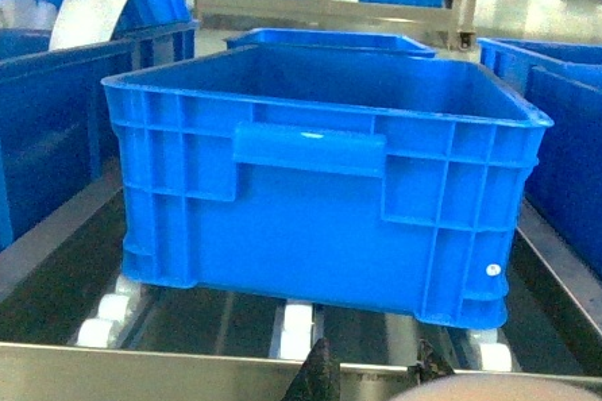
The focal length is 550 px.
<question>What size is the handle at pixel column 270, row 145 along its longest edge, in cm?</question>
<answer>10.2 centimeters.</answer>
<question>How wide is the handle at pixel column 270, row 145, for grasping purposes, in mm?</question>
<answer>26 millimeters.</answer>
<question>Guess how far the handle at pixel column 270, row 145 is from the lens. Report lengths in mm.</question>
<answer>364 millimeters.</answer>
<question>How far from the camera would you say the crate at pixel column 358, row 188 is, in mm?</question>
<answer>385 millimeters.</answer>
